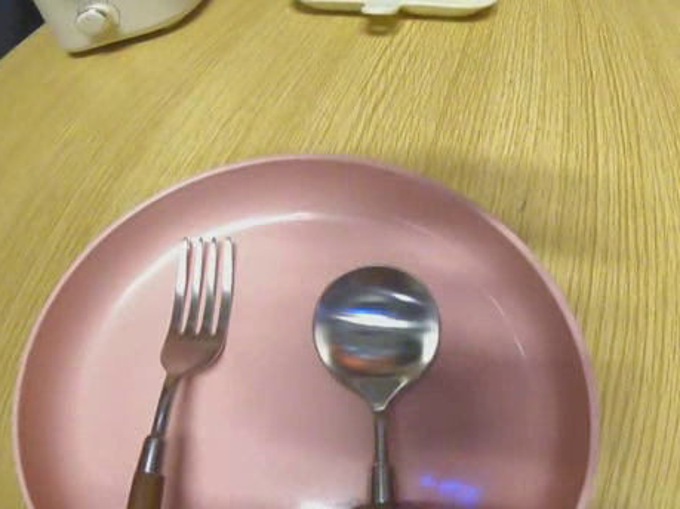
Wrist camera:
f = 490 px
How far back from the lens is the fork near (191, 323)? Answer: 18 centimeters
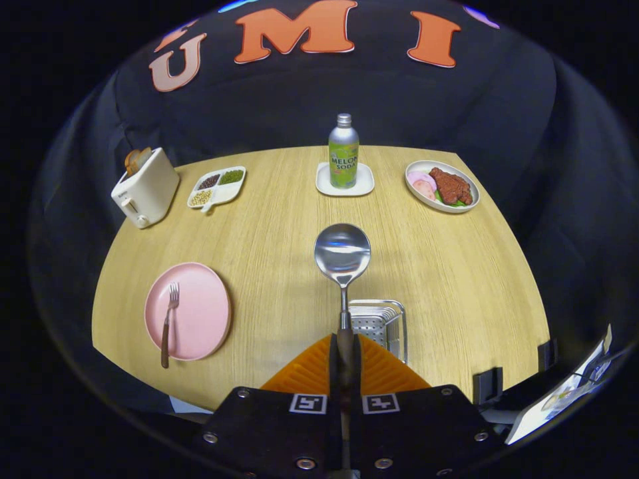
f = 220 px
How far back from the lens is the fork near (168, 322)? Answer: 31 centimeters
